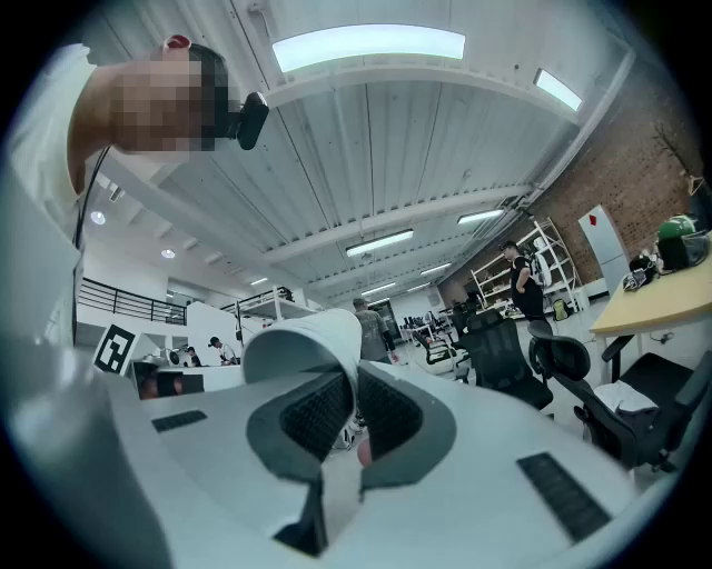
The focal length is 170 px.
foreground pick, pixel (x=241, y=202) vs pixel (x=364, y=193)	pixel (x=241, y=202)
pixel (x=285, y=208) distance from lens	1.97 m
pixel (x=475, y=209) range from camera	3.06 m
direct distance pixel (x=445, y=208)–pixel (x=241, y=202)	3.05 m
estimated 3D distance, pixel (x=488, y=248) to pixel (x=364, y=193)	4.72 m
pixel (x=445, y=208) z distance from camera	2.56 m
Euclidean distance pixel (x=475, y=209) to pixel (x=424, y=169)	2.05 m
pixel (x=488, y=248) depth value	4.44 m
